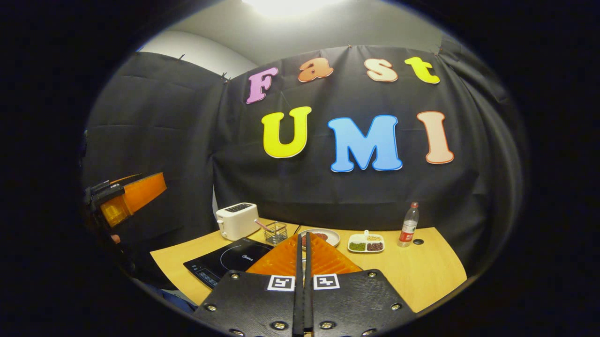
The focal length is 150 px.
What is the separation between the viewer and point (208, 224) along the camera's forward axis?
37.89 inches

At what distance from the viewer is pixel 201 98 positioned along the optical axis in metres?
0.980

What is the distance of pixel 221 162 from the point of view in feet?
3.164

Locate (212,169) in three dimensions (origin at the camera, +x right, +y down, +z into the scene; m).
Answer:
(-0.690, -0.020, 1.021)

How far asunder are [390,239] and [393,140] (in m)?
0.529

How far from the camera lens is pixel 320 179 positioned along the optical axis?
0.768m

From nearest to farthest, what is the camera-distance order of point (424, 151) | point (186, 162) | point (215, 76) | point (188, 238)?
point (424, 151) → point (188, 238) → point (186, 162) → point (215, 76)

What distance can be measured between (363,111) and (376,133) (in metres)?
0.148

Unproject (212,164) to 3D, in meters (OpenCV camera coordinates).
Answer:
(-0.691, -0.066, 1.028)

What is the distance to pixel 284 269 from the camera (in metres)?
0.078

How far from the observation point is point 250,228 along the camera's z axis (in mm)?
704

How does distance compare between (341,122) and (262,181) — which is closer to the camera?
(341,122)

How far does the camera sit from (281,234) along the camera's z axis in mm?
660

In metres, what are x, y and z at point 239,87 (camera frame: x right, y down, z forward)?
(-0.510, -0.788, 0.978)

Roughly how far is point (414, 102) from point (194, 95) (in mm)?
1672

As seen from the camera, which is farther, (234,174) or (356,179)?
(234,174)

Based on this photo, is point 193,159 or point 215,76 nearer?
point 193,159

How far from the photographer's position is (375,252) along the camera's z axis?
466 millimetres

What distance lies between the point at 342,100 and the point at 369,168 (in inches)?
16.96

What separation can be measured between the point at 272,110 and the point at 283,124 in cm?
15.1

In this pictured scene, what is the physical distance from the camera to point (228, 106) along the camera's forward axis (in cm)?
99.9

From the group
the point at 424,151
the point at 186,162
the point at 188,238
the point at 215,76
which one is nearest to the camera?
the point at 424,151

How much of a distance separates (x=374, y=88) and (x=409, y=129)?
312 mm
